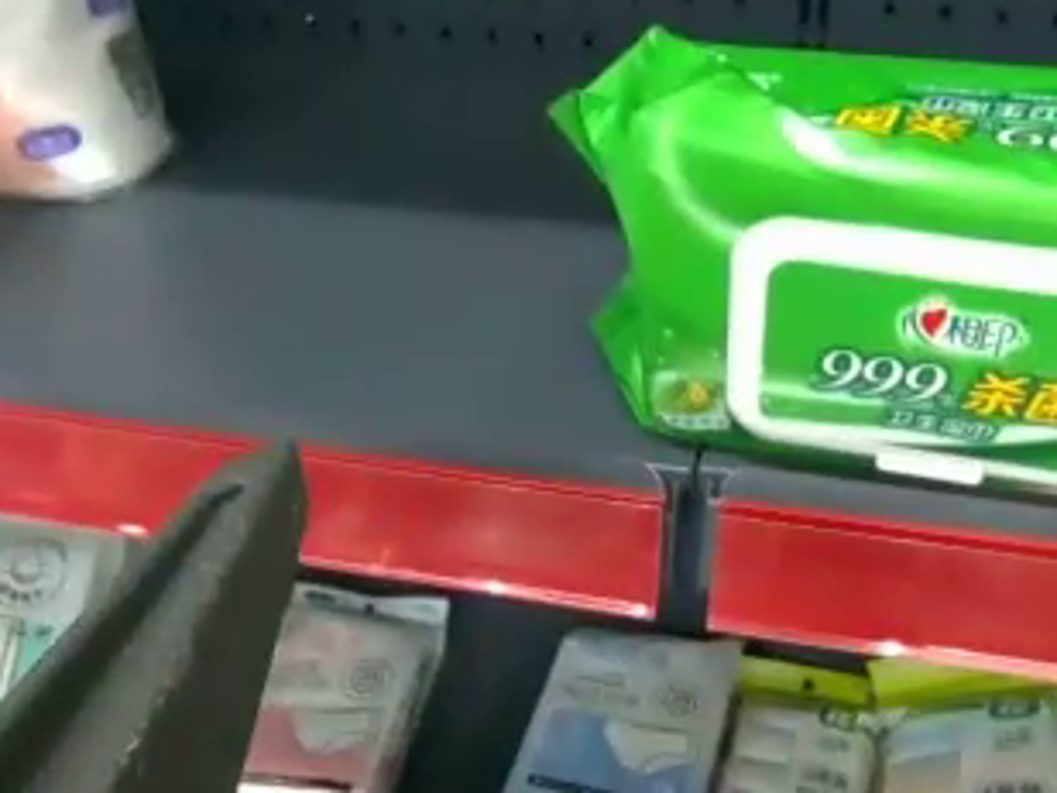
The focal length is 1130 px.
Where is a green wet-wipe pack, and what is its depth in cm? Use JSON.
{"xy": [1000, 269], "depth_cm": 26.4}
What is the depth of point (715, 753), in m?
0.694
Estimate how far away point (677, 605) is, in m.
0.348
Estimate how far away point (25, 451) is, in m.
0.387
